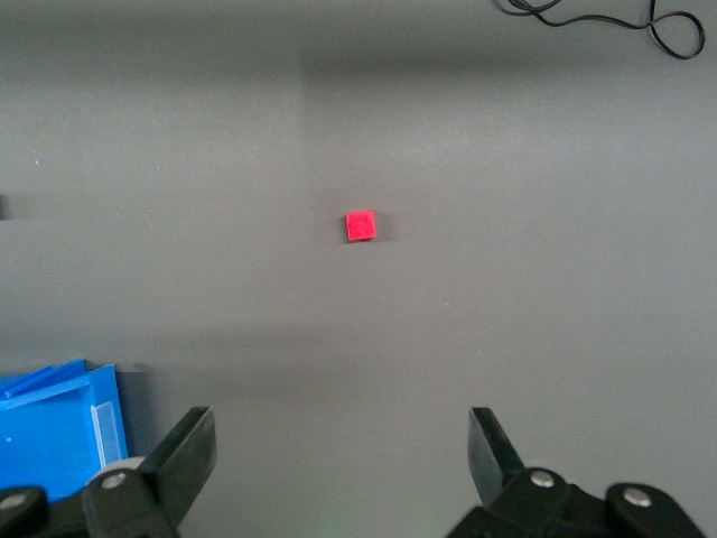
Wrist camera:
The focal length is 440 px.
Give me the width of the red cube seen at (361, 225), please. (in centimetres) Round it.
It's about 4 centimetres across.
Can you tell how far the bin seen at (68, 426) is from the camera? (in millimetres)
Around 673 millimetres.
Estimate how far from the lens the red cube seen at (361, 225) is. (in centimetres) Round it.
Close to 58 centimetres.
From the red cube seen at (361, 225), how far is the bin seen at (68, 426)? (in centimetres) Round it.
Just about 56 centimetres.
